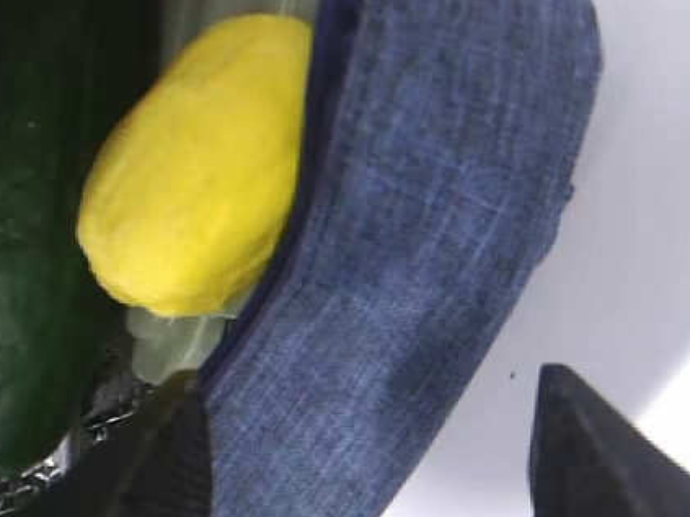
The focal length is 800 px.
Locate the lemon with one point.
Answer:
[196,160]

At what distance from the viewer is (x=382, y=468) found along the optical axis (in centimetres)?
14.7

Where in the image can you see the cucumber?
(26, 268)

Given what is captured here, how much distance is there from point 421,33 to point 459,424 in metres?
0.140

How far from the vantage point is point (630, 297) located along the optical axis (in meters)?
0.189

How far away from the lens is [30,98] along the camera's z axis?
6.06 inches

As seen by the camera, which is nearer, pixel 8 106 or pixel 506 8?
pixel 506 8

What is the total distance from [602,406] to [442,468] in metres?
0.134

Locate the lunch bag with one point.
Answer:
(418, 219)

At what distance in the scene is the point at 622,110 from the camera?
0.192 m

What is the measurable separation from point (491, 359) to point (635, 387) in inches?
1.62

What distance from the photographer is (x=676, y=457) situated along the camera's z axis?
7.15 inches

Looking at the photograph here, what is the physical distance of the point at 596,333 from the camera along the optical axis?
0.642 ft

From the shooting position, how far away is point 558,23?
0.123m

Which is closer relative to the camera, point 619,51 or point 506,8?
point 506,8

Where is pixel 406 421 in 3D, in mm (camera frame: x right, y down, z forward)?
(11, 30, 145)

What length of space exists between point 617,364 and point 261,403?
10.0 cm

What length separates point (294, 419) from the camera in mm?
135

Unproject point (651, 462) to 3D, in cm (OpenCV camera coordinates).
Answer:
(3.4, 2.3, 8.9)

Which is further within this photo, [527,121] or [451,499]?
[451,499]
